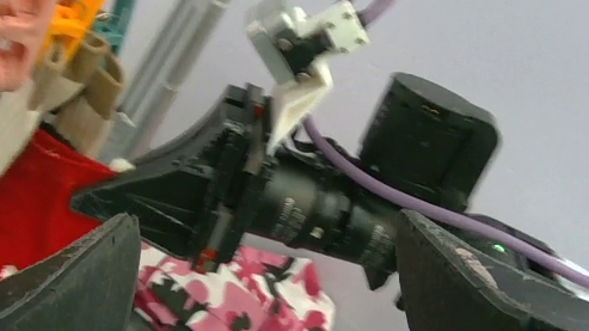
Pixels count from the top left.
Ignoring sideways offset, the orange clip at pixel (x=77, y=10) is ahead of the fingertips along the gripper's pointing direction by 11.6 cm.
With respect to the gripper tips, the lateral displacement of the orange clip at pixel (x=77, y=10) is 8.4 cm left.
